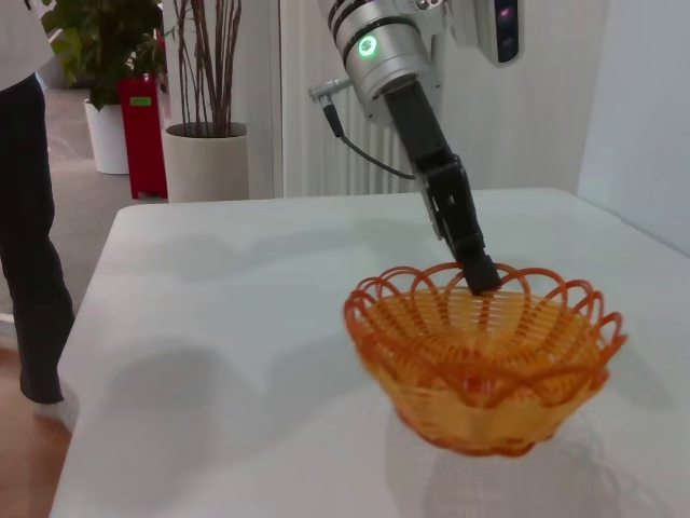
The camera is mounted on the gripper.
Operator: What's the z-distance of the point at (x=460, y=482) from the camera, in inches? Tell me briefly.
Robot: Along the camera's viewing axis, the point at (x=460, y=482) is 14.0 inches out.
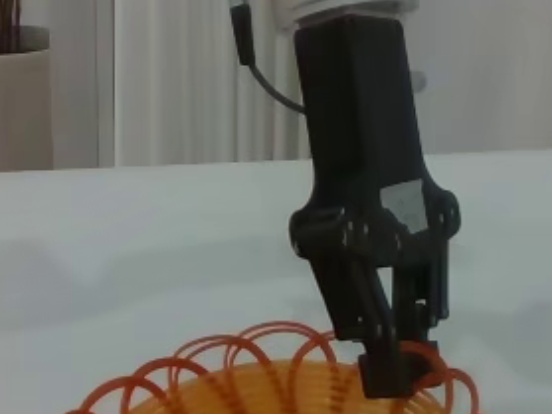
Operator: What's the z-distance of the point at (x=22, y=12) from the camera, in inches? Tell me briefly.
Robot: Along the camera's viewing axis, the point at (x=22, y=12) is 92.9 inches out.
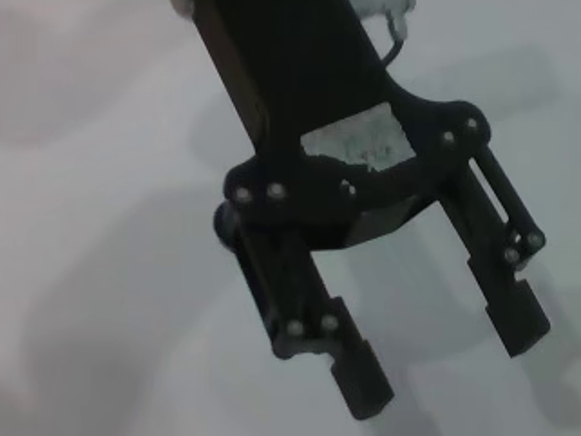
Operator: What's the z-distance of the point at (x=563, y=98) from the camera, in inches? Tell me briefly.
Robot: Along the camera's viewing axis, the point at (x=563, y=98) is 19.4 inches out.
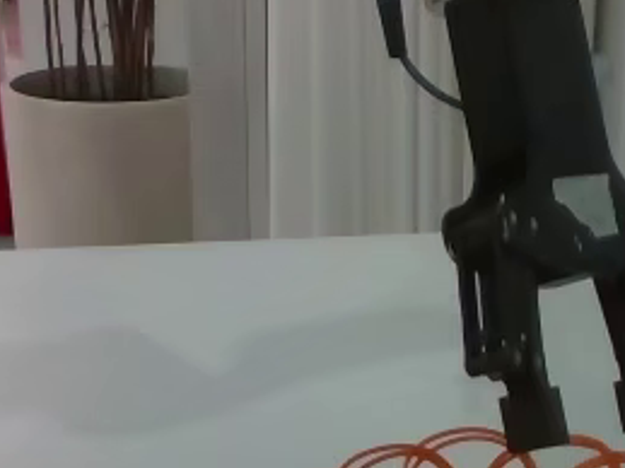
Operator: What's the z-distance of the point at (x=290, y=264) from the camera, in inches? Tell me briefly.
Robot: Along the camera's viewing axis, the point at (x=290, y=264) is 32.2 inches out.
